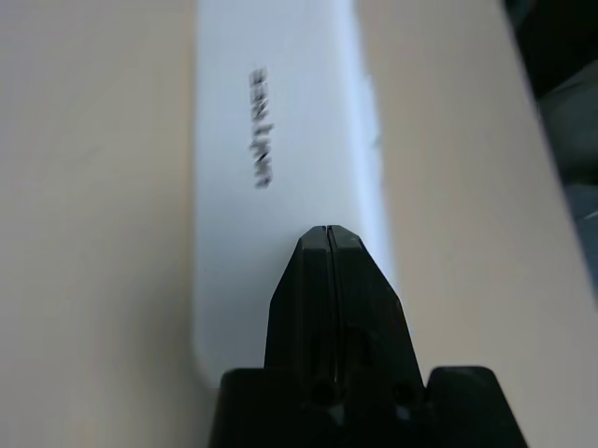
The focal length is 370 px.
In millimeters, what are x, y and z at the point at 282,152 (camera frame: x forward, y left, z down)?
(156, 7, -30)

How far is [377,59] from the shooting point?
0.704 ft

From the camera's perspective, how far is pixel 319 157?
0.154 m

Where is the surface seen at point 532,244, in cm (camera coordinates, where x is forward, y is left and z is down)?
(18.4, -11.6, 1.0)

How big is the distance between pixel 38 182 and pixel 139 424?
130mm

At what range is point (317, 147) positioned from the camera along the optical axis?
0.156 meters

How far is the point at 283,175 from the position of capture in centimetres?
15.3

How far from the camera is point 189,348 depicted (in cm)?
16.9

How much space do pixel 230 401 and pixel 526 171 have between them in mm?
198

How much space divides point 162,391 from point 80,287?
0.063 meters

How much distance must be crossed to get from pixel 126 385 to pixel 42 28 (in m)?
0.209

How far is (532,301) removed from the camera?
176 mm

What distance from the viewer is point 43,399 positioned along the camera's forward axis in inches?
6.43

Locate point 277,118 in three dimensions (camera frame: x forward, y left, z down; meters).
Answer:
(0.162, 0.010, -0.047)

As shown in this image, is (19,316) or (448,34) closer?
(19,316)

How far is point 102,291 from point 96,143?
7.9cm

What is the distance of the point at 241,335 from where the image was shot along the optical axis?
139 millimetres

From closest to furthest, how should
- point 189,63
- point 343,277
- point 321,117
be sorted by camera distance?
1. point 343,277
2. point 321,117
3. point 189,63

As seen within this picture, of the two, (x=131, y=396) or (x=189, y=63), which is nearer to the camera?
(x=131, y=396)

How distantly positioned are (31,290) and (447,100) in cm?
23.6

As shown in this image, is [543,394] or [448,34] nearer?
[543,394]

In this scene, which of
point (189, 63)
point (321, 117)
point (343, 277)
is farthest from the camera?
point (189, 63)

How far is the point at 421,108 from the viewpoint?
0.206 metres
